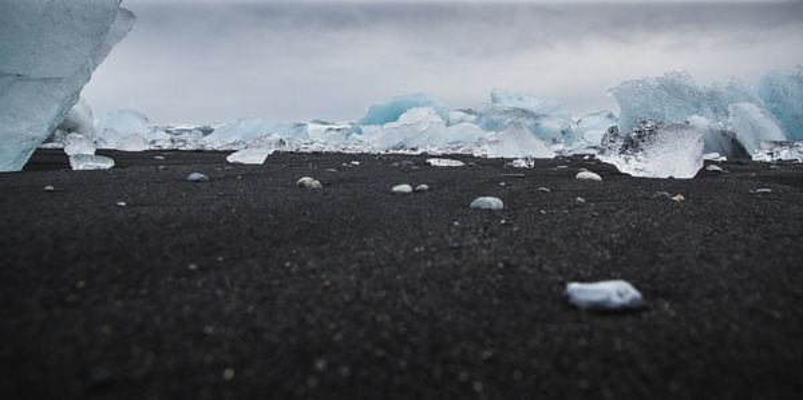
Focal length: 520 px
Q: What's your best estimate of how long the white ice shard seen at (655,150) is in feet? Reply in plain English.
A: It comes to about 1.3 feet.
